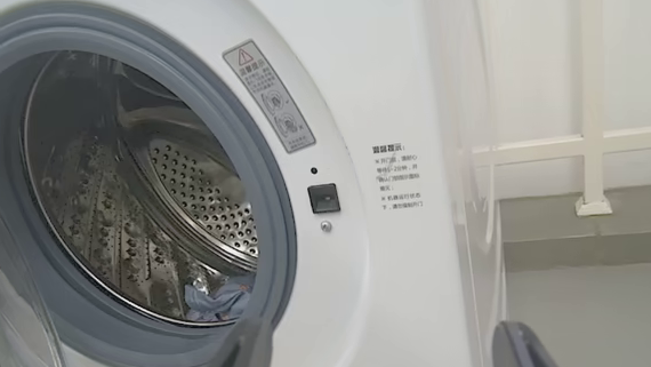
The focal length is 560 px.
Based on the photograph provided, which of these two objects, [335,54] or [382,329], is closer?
[335,54]

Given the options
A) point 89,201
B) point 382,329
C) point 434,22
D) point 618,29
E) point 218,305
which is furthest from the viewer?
point 618,29

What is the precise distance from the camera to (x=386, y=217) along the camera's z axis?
1.253 feet

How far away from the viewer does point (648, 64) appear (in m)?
1.023

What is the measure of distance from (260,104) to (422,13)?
0.128 metres

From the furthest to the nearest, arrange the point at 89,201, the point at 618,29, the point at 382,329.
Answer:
the point at 618,29
the point at 89,201
the point at 382,329

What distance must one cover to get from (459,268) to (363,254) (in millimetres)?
73

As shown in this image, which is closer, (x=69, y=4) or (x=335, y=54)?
(x=335, y=54)

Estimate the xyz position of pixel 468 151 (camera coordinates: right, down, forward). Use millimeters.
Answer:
(111, -25, 434)

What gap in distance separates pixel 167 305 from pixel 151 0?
390 millimetres

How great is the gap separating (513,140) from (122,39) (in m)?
0.895

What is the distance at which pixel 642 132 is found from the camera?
3.415 feet

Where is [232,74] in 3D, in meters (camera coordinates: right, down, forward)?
(-0.063, -0.073, 0.399)

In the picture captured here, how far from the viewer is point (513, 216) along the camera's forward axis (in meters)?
1.142

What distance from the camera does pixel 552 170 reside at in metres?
1.143

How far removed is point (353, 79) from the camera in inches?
14.07

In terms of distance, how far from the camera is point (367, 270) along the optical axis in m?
0.415

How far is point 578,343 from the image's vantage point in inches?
34.16

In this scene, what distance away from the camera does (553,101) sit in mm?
1091

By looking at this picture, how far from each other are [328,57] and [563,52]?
2.770 feet

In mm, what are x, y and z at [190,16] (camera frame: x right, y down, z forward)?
(-89, -110, 393)

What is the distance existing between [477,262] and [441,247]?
0.077 metres

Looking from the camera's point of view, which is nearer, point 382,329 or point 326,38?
point 326,38
